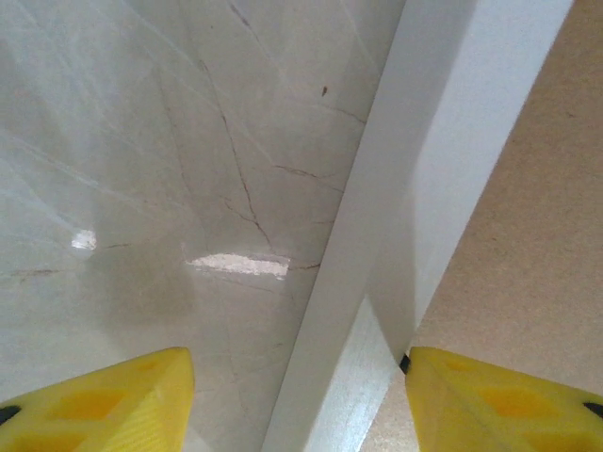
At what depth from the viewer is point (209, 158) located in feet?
0.278

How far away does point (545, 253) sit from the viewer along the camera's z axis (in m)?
0.121

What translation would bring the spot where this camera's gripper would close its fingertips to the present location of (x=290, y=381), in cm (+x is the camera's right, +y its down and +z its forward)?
(-0.2, 1.2, 2.0)

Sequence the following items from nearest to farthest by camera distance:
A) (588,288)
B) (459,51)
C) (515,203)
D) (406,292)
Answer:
(459,51)
(406,292)
(515,203)
(588,288)

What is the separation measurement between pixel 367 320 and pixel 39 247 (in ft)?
0.256

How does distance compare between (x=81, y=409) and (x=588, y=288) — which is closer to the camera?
(x=81, y=409)

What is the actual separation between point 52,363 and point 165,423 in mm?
47

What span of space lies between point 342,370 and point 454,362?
0.083 feet

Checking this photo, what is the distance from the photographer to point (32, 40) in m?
0.068

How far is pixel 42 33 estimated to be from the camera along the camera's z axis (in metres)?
0.068

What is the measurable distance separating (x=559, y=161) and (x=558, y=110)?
0.051ft

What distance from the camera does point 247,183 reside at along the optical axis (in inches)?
3.51

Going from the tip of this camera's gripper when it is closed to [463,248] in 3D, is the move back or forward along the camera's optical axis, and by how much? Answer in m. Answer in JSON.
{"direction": "forward", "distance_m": 0.019}

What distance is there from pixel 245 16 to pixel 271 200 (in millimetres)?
40

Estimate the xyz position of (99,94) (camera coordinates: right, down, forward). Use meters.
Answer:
(-0.040, -0.027, 0.074)

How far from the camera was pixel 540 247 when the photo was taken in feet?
0.390

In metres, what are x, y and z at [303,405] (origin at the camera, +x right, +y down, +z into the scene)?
(0.002, 0.049, 0.102)

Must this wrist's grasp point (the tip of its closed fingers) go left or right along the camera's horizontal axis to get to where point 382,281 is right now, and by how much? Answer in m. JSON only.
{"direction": "right", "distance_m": 0.018}

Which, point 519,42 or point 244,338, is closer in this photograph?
point 519,42

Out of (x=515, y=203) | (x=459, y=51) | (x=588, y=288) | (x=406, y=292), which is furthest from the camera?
(x=588, y=288)

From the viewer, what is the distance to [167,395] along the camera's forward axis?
77 mm

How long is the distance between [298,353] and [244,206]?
0.160ft

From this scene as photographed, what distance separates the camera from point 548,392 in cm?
6.7

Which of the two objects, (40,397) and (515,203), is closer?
(40,397)

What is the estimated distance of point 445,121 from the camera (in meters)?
0.066

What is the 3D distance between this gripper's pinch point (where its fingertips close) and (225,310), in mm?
26

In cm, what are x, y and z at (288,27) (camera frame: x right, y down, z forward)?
(-0.2, -4.1, 7.6)
